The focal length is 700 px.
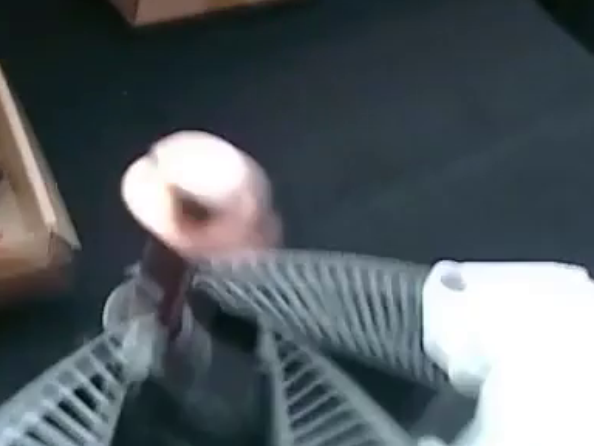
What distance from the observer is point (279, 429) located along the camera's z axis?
0.331 feet

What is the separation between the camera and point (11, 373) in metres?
0.329

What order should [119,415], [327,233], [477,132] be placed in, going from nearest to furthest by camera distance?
[119,415] → [327,233] → [477,132]

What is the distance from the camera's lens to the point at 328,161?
53.0cm

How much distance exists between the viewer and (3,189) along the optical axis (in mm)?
386

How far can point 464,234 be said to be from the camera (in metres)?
0.543

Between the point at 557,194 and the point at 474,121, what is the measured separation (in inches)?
3.66

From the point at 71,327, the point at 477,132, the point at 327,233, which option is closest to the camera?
the point at 71,327

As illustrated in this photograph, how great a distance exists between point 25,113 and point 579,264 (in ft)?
1.402

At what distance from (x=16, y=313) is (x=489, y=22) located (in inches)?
23.60

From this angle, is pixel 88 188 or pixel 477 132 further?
pixel 477 132

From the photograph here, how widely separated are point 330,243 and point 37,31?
0.828ft

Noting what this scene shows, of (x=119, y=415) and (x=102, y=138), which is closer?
(x=119, y=415)

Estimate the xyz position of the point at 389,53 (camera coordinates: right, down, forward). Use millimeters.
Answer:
(82, -152, 655)

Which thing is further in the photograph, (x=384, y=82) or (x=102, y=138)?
(x=384, y=82)

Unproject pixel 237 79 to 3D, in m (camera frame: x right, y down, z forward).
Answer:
(-0.046, -0.110, 0.544)

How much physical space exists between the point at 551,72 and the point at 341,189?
13.76 inches

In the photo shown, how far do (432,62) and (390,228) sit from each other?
23.0 centimetres

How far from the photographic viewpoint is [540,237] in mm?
578

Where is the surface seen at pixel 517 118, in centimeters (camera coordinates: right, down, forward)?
(19.9, -9.4, 67.3)

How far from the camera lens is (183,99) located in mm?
505

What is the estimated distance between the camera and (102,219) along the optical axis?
1.341 feet

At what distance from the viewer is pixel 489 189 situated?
0.589 meters
